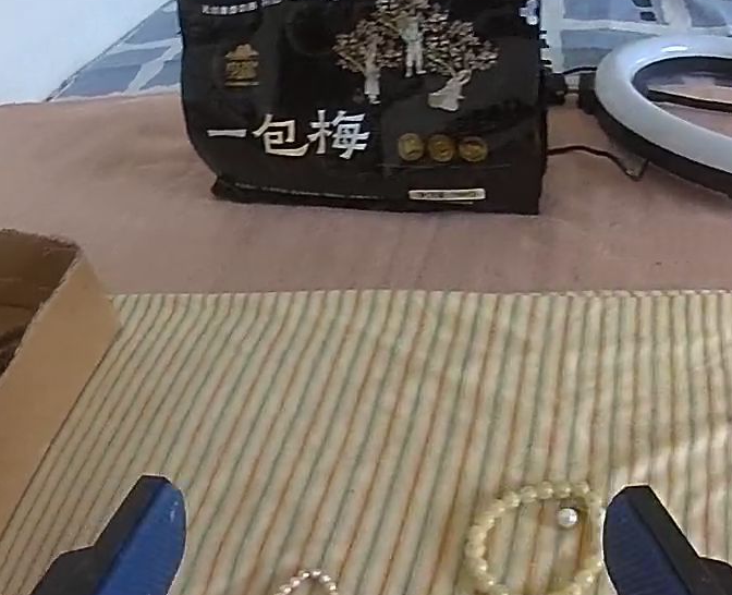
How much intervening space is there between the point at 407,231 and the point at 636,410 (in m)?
0.187

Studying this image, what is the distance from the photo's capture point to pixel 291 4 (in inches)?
15.21

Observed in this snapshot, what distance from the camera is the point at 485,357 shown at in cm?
33.0

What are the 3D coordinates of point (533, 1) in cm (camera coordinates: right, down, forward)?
(9.2, -16.5, 34.0)

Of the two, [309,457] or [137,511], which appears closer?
[137,511]

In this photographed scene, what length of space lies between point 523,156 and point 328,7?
0.148 meters

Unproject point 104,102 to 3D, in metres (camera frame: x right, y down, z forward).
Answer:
(-0.273, -0.202, 0.640)

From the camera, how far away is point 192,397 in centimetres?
34.4

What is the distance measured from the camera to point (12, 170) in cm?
57.9

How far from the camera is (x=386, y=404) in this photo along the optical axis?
32.1 centimetres

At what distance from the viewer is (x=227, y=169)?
460 mm

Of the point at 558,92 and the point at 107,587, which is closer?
the point at 107,587

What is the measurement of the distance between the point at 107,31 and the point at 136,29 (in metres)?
0.044

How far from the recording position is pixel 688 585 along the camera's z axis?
0.079m

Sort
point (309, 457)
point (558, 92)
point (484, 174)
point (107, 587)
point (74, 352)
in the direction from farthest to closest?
point (558, 92) > point (484, 174) > point (74, 352) > point (309, 457) > point (107, 587)

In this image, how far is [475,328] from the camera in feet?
1.127

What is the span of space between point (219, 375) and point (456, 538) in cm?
15.6

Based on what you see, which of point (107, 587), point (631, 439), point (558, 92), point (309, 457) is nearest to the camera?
point (107, 587)

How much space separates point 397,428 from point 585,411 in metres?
0.089

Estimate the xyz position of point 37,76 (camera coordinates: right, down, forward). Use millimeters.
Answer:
(-423, -283, 754)

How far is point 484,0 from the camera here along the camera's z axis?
1.142 ft

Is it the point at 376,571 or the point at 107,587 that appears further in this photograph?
the point at 376,571

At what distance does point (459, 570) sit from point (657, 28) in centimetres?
61.0
